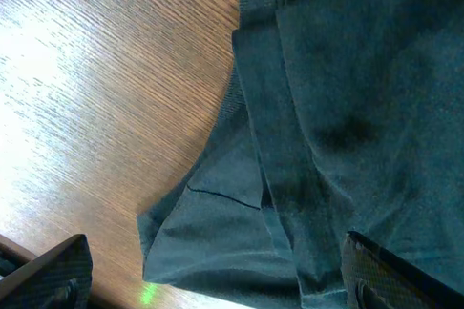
(1) Under 0.18 m from my fingertips to the shirt at pixel (370, 92)? Yes or no?
Solution: yes
